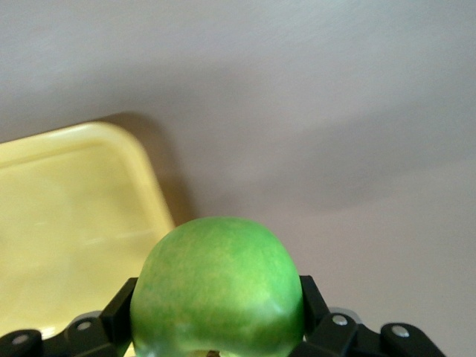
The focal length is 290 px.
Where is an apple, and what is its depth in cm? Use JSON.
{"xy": [217, 290], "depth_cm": 10.9}
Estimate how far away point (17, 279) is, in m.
0.302
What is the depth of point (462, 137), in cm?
25.4
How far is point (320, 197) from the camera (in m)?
0.277
